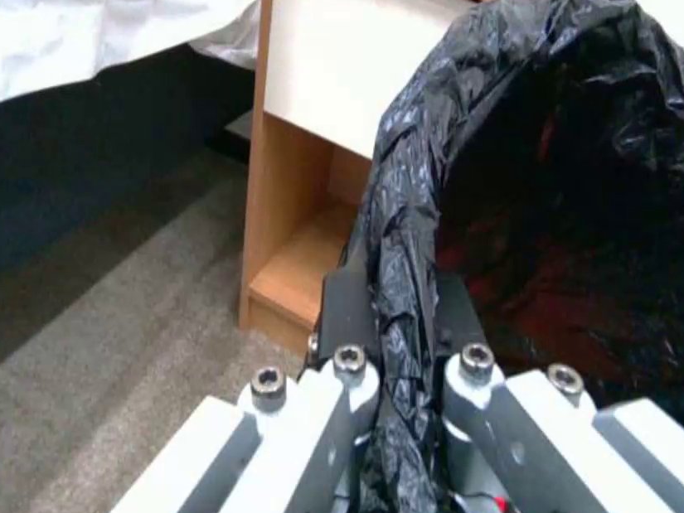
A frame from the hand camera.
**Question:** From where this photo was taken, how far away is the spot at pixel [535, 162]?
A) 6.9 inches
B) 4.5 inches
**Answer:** A

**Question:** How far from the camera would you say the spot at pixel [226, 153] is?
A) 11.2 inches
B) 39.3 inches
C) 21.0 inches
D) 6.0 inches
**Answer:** B

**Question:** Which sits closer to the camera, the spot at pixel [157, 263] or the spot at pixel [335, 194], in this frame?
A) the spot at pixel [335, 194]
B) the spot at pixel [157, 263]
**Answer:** B

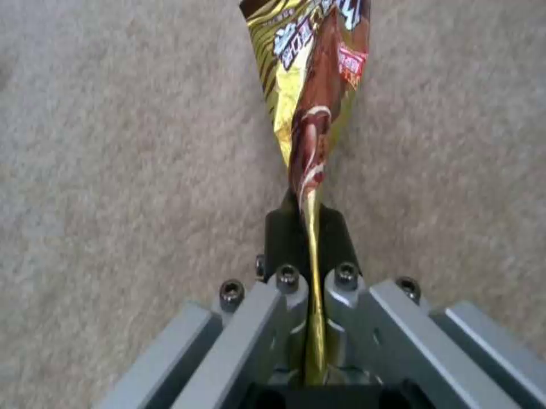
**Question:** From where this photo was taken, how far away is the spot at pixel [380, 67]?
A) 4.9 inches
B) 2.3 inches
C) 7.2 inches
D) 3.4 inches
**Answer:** C

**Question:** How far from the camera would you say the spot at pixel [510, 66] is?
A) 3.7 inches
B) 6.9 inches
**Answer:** B

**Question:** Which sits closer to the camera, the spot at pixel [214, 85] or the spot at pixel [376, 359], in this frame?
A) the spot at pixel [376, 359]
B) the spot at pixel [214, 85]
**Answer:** A

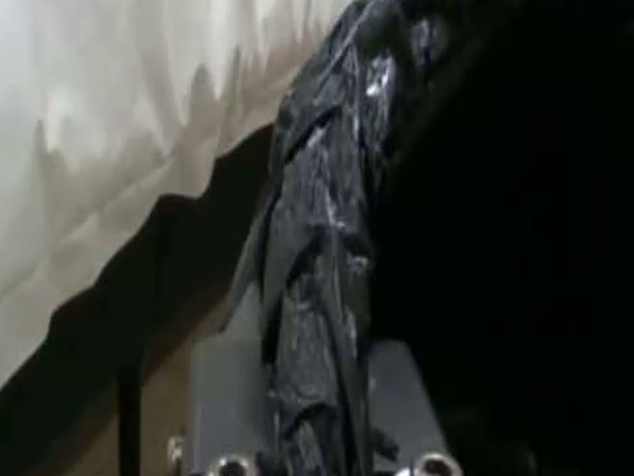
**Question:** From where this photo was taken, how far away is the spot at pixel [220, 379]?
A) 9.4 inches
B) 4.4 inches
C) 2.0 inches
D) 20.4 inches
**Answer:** B

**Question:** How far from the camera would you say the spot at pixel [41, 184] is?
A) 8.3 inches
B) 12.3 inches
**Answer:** B

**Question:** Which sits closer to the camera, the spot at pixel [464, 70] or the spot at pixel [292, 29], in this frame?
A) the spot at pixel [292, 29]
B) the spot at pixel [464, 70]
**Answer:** B

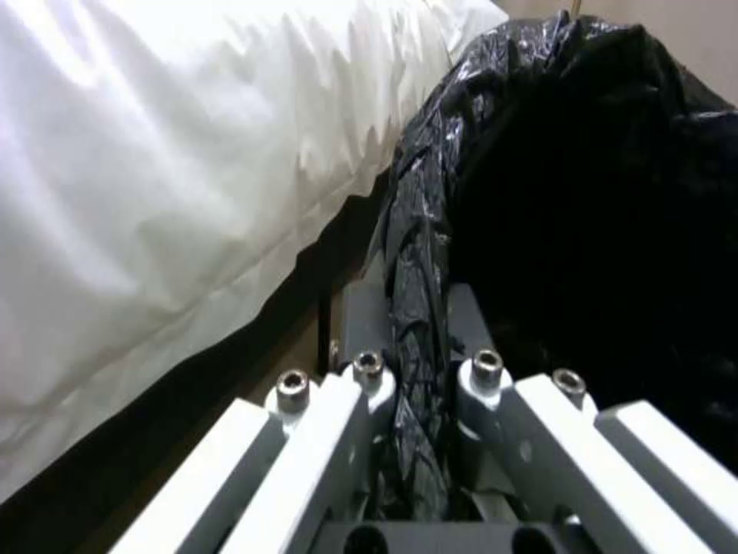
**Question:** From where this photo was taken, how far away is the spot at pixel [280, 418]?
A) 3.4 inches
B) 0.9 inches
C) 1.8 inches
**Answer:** A

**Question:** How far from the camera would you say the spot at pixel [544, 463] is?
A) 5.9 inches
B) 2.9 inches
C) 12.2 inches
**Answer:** B

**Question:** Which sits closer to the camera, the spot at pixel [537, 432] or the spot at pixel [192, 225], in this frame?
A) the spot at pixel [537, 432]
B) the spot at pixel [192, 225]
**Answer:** A

